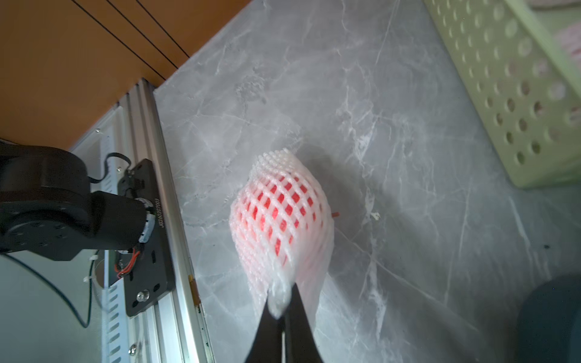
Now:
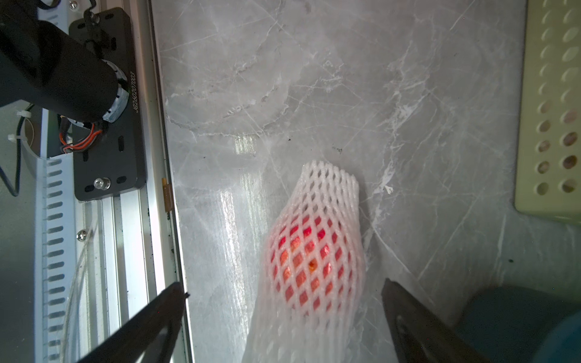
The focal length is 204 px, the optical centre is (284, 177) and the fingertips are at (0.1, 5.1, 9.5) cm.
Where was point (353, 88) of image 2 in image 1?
[314, 141]
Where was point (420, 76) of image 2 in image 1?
[366, 108]
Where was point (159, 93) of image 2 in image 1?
[177, 206]
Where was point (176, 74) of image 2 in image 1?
[185, 187]
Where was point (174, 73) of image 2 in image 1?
[184, 187]
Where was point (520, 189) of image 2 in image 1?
[507, 165]
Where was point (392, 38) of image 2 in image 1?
[332, 91]
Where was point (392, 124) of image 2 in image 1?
[357, 156]
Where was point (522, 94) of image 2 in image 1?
[462, 81]
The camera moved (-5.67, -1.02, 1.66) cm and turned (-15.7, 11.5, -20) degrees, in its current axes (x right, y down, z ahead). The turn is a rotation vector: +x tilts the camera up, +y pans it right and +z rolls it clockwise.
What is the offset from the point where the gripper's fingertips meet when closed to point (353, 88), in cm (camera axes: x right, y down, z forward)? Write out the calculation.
Same point in image 1: (314, 141)
Lens distortion: small
With the camera's turn undone = (314, 141) rotated by (15.7, -11.5, 20) degrees = (296, 87)
Shift in x = 296 − 353 = -57 px
Pixels from centre = 296 − 284 = 12 px
Depth = (focal length × move right − pixels from centre × move ahead) / shift = (204 × (-5.67) − 12 × 1.66) / (-57) = (-1156.68 − 19.92) / (-57) = -1176.6 / (-57) = 20.6 cm
Right of the camera ≈ 7.1 cm
Down from the camera ≈ -8.4 cm
Offset = (right, down, depth) − fingertips = (7.1, -8.4, 20.6) − (0.1, 5.1, 9.5) = (7.0, -13.5, 11.1) cm
Between the fingers? no
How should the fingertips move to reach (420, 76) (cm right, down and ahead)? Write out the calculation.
Same point in image 1: (366, 108)
Lens distortion: small
With the camera's turn undone = (366, 108) rotated by (15.7, -11.5, 20) degrees = (357, 75)
Shift in x = 357 − 420 = -63 px
Pixels from centre = 357 − 284 = 73 px
Depth = (focal length × move right − pixels from centre × move ahead) / shift = (204 × (-5.67) − 73 × 1.66) / (-63) = (-1156.68 − 121.18) / (-63) = -1277.86 / (-63) = 20.3 cm
Right of the camera ≈ 13.6 cm
Down from the camera ≈ -9.3 cm
Offset = (right, down, depth) − fingertips = (13.6, -9.3, 20.3) − (0.1, 5.1, 9.5) = (13.5, -14.4, 10.8) cm
Between the fingers? no
